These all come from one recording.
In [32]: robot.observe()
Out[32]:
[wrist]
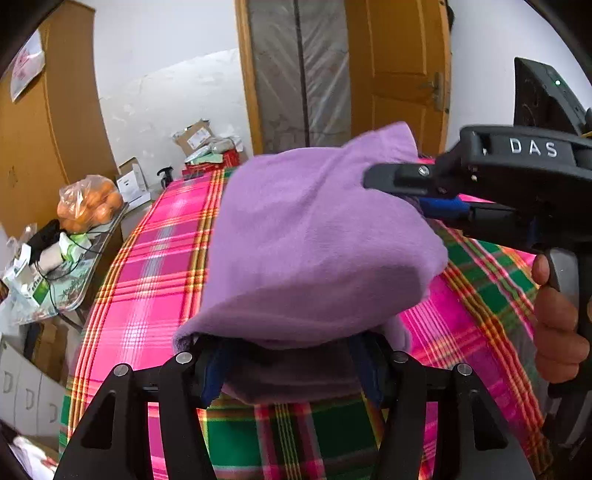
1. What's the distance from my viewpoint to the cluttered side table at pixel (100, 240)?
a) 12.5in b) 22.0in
b
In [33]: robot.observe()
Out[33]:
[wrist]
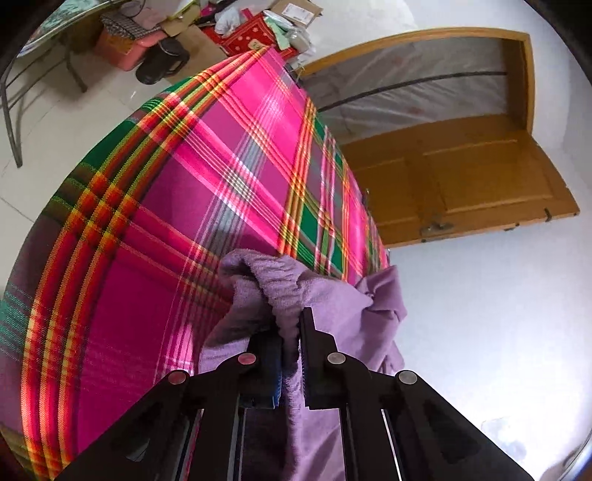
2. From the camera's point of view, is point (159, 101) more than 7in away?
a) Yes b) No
b
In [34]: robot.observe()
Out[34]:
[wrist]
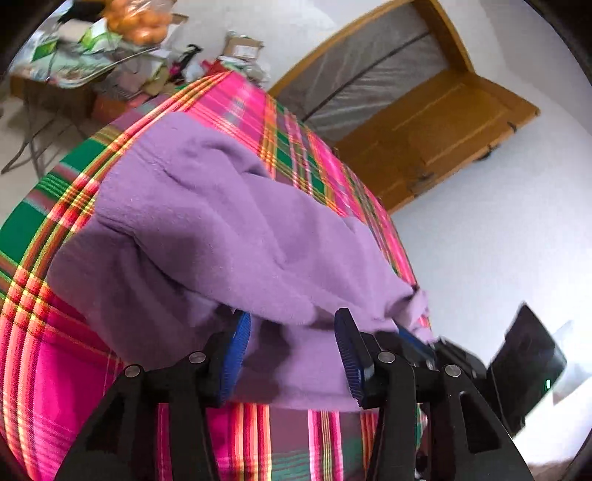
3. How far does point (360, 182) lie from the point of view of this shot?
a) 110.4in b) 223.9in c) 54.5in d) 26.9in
d
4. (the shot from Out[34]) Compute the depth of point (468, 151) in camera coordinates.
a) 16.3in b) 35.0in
b
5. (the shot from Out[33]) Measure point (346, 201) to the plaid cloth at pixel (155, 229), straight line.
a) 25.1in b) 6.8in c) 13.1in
c
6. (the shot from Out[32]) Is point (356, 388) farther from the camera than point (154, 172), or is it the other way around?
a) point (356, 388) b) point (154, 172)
b
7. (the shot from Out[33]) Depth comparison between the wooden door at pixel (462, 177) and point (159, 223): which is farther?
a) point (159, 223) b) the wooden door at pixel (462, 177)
b
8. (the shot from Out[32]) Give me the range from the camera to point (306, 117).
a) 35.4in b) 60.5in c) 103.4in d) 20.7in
b
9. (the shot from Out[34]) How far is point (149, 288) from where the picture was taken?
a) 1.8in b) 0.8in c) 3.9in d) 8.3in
c
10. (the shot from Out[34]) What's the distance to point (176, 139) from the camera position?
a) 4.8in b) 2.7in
a
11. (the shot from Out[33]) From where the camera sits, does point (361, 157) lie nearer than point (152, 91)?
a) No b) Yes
a
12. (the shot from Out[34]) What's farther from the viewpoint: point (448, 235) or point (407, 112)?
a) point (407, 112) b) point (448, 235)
a
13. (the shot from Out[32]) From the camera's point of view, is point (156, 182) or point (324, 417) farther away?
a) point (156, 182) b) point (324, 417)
a
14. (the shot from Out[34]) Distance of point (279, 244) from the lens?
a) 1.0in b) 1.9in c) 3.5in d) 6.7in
d
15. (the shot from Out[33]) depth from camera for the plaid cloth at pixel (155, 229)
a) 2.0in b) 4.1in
b
